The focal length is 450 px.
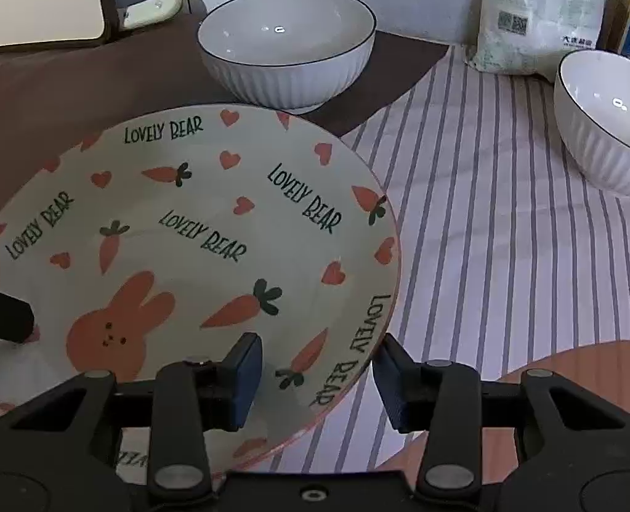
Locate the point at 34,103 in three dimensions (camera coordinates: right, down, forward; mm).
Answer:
(-247, -132, 334)

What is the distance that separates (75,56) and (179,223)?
0.31m

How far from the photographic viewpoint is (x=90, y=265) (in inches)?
7.35

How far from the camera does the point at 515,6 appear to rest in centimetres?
27.6

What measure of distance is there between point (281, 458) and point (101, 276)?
107 mm

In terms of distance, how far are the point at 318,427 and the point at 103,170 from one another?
0.15 metres

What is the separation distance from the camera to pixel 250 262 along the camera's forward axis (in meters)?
0.18

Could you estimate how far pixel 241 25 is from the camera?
29.4cm

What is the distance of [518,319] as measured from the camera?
19.8 cm

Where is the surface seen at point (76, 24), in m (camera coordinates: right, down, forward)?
(-0.242, -0.233, 0.377)

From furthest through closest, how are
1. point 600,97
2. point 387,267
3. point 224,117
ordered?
point 600,97 → point 224,117 → point 387,267

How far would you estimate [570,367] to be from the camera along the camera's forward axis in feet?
0.59

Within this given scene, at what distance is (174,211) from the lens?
203 mm

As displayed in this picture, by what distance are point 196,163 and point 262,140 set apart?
34 millimetres

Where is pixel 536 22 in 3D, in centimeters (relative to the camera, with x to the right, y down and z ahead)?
(16.2, -16.9, 27.5)

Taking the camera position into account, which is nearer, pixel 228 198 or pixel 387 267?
pixel 387 267

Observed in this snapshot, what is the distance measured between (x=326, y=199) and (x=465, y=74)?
0.22 metres

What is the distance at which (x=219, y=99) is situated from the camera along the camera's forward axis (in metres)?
0.31

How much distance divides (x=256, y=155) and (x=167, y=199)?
1.84 inches

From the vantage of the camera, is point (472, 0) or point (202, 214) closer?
point (202, 214)

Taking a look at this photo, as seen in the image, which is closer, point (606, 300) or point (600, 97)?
point (606, 300)

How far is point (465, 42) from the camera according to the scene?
354mm

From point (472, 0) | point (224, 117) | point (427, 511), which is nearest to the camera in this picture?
point (427, 511)
